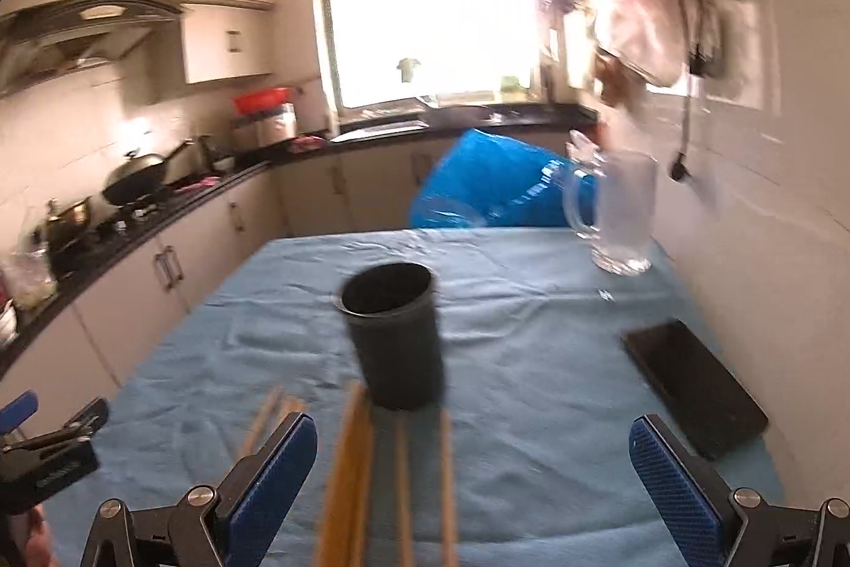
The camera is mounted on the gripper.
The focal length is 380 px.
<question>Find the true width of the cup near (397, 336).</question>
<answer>around 66 mm</answer>
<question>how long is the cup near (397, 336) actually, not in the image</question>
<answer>around 124 mm</answer>
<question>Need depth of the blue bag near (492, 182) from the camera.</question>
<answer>around 836 mm</answer>
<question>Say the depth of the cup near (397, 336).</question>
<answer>around 264 mm</answer>
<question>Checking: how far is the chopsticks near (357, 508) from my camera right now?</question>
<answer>around 226 mm</answer>
